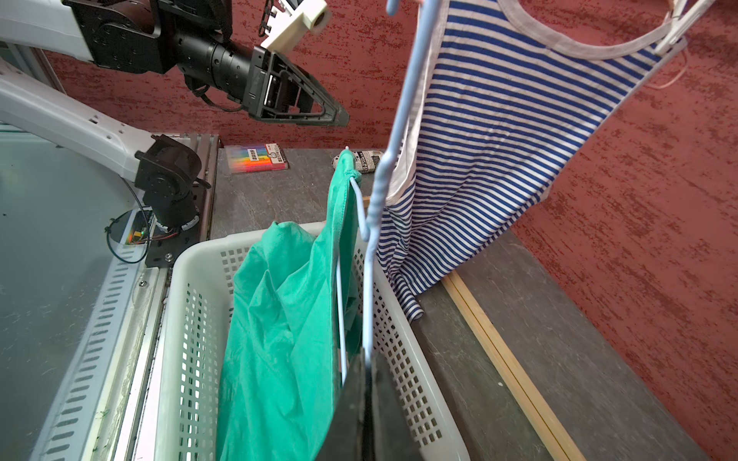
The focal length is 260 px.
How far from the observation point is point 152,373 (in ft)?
1.115

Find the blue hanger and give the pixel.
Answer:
(379, 187)

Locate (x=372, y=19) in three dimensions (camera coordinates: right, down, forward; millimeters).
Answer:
(19, -471, 632)

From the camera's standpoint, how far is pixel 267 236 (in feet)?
1.070

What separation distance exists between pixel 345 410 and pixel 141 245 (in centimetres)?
54.0

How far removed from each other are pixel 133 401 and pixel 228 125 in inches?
23.77

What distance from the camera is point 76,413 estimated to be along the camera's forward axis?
0.971 feet

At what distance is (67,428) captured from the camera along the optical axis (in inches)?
11.31

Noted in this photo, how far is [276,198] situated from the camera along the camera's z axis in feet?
1.953

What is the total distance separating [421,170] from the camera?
1.124 ft

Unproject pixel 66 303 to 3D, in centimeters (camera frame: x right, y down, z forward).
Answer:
(-42.5, 10.3, 36.7)

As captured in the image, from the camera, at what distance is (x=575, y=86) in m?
0.300

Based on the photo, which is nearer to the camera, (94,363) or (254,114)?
(254,114)

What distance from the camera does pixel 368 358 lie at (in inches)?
3.51

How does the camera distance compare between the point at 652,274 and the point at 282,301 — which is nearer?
the point at 282,301

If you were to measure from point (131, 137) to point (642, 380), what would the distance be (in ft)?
3.044

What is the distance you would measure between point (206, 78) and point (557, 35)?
384 mm

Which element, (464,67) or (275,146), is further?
(275,146)
